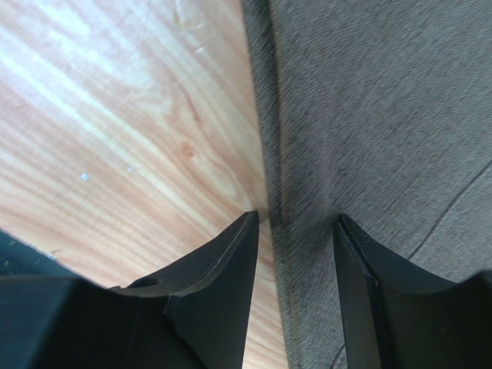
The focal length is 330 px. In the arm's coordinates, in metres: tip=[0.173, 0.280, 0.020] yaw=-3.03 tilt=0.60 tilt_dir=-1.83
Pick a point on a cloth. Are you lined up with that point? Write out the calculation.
Cloth: at (442, 106)
Where the gripper would land, going straight down: (293, 218)
Offset right in the image ≈ 0.071 m
Offset up in the image ≈ 0.048 m
Image right, in the arm's axes = (cos(yaw), sin(yaw)) = (cos(-3.03), sin(-3.03)) = (-0.994, -0.111)
Image up, in the arm's axes = (-sin(yaw), cos(yaw)) = (0.111, -0.994)
Move = offset right × image right + offset up × image up = 0.071 × (-0.994, -0.111) + 0.048 × (0.111, -0.994) = (-0.065, -0.056) m
New position = tip + move = (0.173, 0.280) + (-0.065, -0.056) = (0.108, 0.224) m
Distance to move = √((-0.065)² + (-0.056)²) = 0.086 m
Lined up (within 0.02 m)? 0.086 ≥ 0.02, so no
